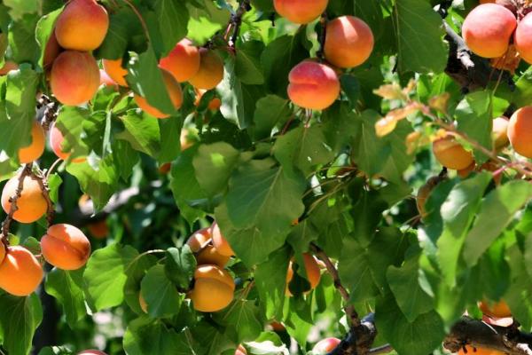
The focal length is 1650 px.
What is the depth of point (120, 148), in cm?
153.5
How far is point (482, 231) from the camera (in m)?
1.127
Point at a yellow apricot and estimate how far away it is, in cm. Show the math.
Location: (66, 247)
Endpoints: (43, 235), (88, 259)
Size in the image = sqrt((88 - 43)^2 + (259 - 235)^2) = 51 px
Actual size ≈ 4.7 cm
Distance from the camera = focal length * actual size / size in the image = 1650 * 4.7 / 51 = 152.1 cm
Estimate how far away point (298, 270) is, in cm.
149.4
